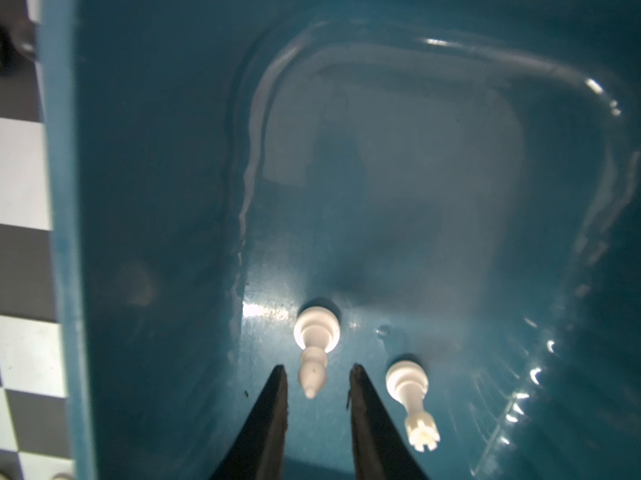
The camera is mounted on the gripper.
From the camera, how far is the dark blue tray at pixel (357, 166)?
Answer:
101 millimeters
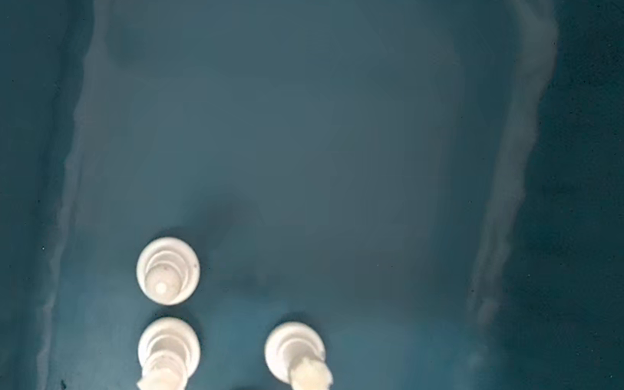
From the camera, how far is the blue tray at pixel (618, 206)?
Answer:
155 millimeters
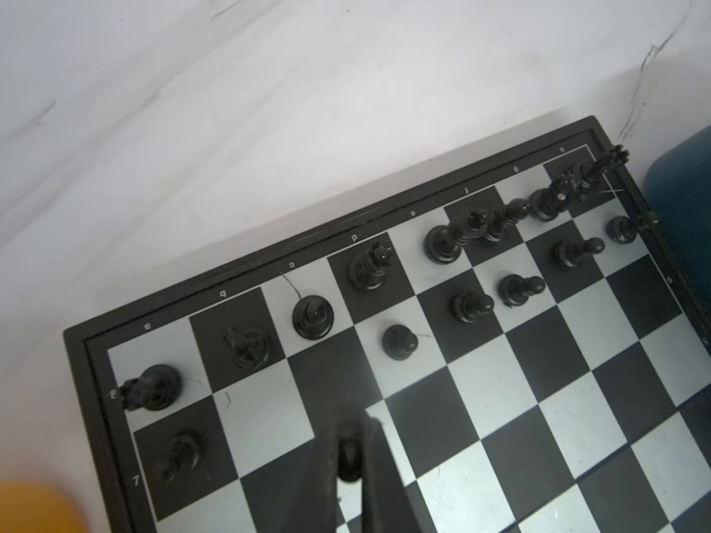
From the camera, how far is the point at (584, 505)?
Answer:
171 millimeters
